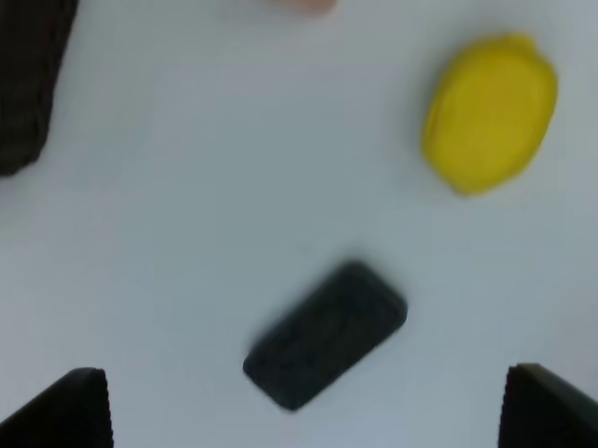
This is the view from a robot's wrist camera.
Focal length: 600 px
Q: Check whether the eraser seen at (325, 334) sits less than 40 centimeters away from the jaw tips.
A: yes
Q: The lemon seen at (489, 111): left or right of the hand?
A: right
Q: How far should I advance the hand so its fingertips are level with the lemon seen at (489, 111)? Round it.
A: 19 centimeters
